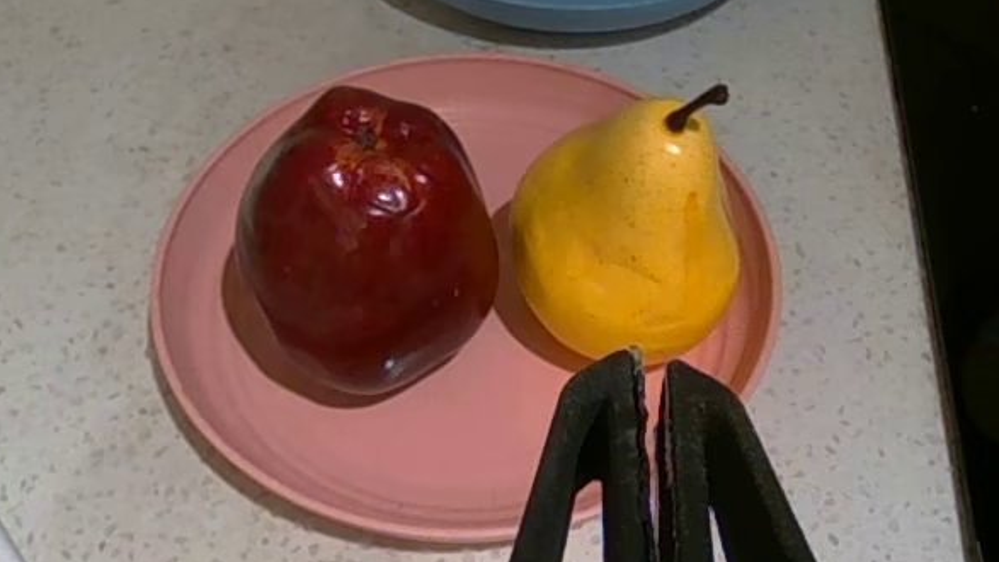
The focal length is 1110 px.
Prompt: If a robot sorting these two by position mixed up its rule and ordered them right-to-left instead of left-to-right, which comes first, the red apple or the yellow fruit at (620, 217)?
Response: The yellow fruit

Prompt: If the red apple and the yellow fruit at (620, 217) are sorted by x with reverse=True, which ends up last, the yellow fruit at (620, 217) or the red apple?
Response: The red apple

